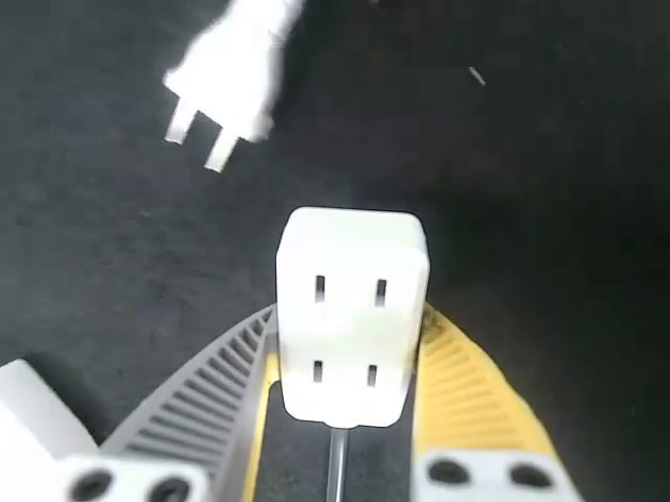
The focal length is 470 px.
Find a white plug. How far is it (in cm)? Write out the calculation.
Location: (352, 267)
Edge pixels: (277, 315), (420, 322)
Apparent size = sqrt((420 - 277)^2 + (322 - 315)^2) = 143 px
Real size: about 2.9 cm
Distance = focal length * real size / apparent size = 470 * 2.9 / 143 = 9.5 cm
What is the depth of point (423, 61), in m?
0.124
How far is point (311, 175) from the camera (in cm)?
13.7
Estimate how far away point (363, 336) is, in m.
0.099
